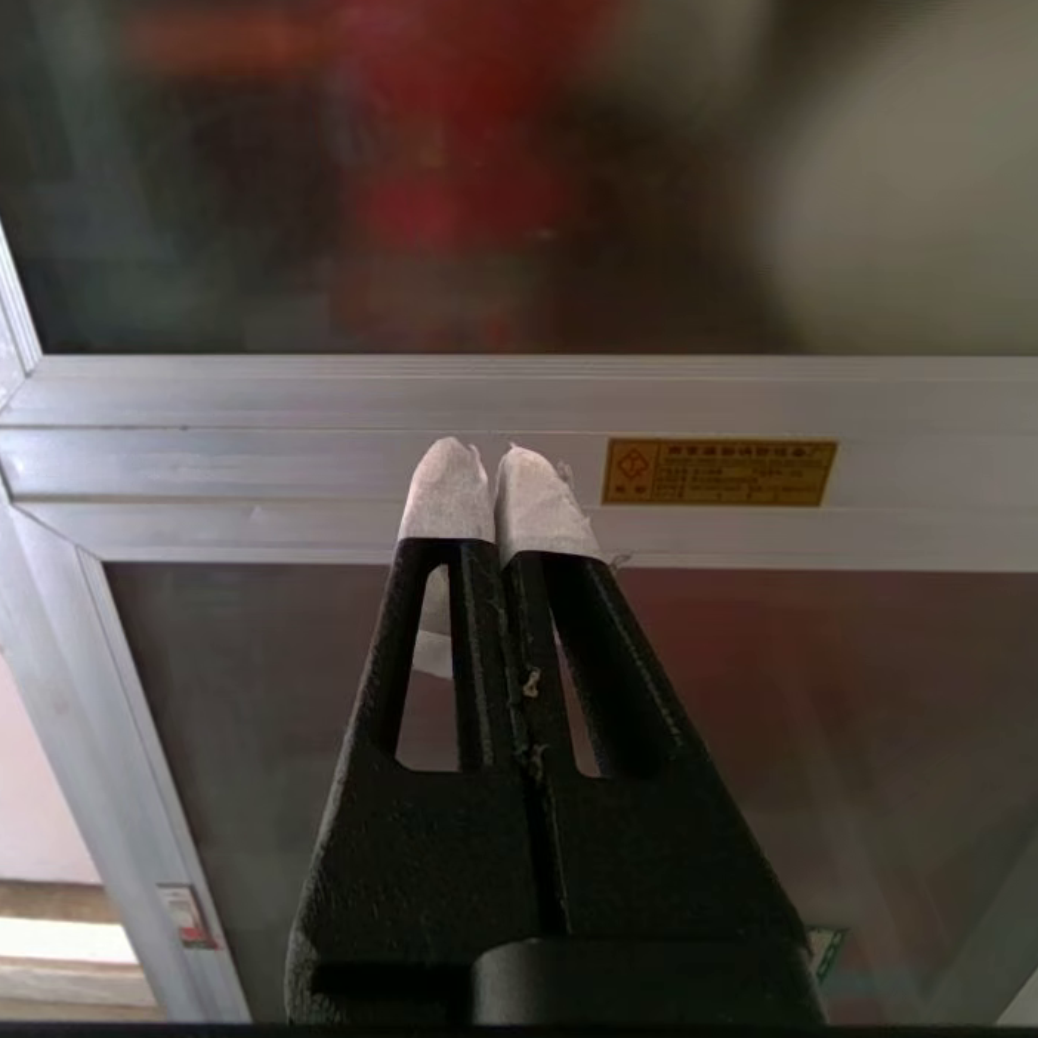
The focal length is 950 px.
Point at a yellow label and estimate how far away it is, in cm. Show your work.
Location: (719, 473)
Edge pixels: (605, 472), (830, 472)
Span in pixels = 830 - 605 = 225 px
Physical span: about 9.0 cm
Depth = focal length * physical span / span in pixels = 950 * 9.0 / 225 = 38.0 cm
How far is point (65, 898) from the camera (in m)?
1.07
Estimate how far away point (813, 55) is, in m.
0.30
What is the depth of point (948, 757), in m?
0.48
